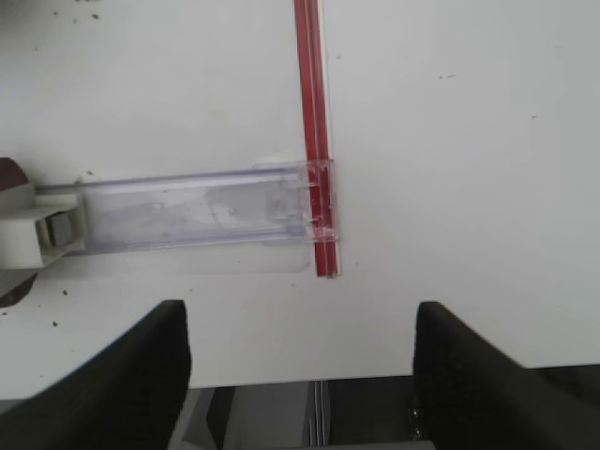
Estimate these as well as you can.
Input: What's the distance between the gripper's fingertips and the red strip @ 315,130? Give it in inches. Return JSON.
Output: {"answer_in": 4.4}
